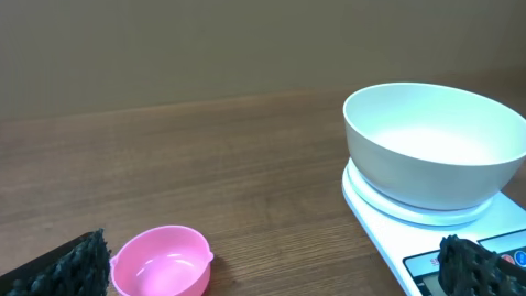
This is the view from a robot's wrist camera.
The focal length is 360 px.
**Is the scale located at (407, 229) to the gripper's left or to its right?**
My answer: right.

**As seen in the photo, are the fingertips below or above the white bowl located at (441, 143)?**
The fingertips appear below the white bowl located at (441, 143) in the photo.

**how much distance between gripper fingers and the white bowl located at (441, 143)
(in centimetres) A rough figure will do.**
The white bowl located at (441, 143) is 35 centimetres away.

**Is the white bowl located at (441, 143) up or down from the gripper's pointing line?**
In the gripper frame, the vertical direction toward the white bowl located at (441, 143) is down.

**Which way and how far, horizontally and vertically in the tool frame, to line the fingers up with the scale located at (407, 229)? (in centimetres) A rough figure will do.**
The alignment correction needed for the scale located at (407, 229) in the gripper's frame is 11 centimetres right and 15 centimetres down.

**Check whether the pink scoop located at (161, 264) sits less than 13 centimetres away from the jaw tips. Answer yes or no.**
No

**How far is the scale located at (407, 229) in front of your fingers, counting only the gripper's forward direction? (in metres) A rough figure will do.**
Estimated 0.17 metres.

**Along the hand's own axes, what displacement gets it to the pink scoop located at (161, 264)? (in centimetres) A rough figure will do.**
In the gripper frame, the offset from the fingertips to the pink scoop located at (161, 264) is 10 centimetres left, 16 centimetres down and 15 centimetres forward.

